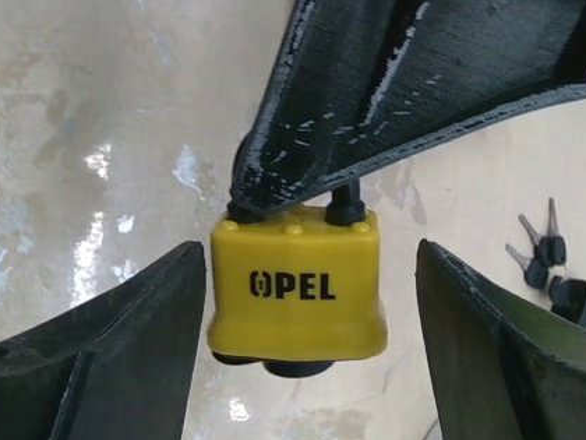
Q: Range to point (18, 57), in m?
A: About 0.276 m
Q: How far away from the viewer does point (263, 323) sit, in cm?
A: About 14.6 cm
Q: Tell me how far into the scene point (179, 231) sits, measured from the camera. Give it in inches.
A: About 12.9 in
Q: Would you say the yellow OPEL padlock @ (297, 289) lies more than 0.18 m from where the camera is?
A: Nope
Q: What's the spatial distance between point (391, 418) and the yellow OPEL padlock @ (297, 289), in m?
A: About 0.328 m
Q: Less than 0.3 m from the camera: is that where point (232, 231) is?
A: Yep
